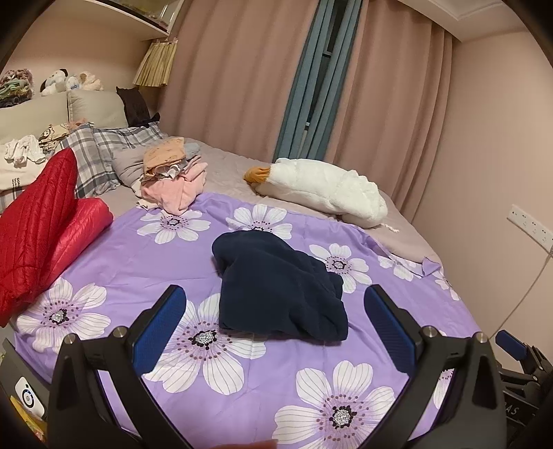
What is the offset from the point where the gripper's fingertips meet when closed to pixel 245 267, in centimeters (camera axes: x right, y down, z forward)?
(-5.7, 4.3, 26.2)

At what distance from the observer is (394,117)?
1.17 m

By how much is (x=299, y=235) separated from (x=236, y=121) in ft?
3.24

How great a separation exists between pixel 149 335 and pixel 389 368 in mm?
433

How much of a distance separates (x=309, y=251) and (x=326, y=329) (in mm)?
310

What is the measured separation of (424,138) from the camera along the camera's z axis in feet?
3.94

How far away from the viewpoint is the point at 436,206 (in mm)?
1236

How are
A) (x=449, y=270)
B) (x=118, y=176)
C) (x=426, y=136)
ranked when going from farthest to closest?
(x=426, y=136) → (x=449, y=270) → (x=118, y=176)

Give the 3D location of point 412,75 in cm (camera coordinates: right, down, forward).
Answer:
(99.0, -109.2, 99.0)

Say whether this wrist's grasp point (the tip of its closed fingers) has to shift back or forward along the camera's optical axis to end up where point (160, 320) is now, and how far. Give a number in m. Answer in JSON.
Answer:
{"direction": "back", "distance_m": 0.051}

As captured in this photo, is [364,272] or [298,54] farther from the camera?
[298,54]

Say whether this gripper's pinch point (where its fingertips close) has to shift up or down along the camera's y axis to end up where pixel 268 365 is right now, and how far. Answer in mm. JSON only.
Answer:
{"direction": "down", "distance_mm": 196}

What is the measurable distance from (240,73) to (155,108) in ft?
2.15

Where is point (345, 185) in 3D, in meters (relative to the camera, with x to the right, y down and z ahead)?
(0.268, -0.156, 0.777)

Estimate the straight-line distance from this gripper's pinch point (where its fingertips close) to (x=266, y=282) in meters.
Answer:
0.25

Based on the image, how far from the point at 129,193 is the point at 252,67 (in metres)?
1.09

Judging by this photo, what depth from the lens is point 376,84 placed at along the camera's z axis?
3.538ft

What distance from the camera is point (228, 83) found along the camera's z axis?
115.0cm

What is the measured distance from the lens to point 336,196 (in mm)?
765

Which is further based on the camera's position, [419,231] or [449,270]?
[419,231]

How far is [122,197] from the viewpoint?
2.173ft

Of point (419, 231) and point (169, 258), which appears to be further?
point (419, 231)

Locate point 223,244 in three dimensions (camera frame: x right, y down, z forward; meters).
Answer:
(-0.120, 0.041, 0.472)

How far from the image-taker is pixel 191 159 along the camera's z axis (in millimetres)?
744

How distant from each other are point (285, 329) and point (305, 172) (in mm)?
602

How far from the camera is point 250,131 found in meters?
1.30

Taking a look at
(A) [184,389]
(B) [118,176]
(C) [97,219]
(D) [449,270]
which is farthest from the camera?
(D) [449,270]
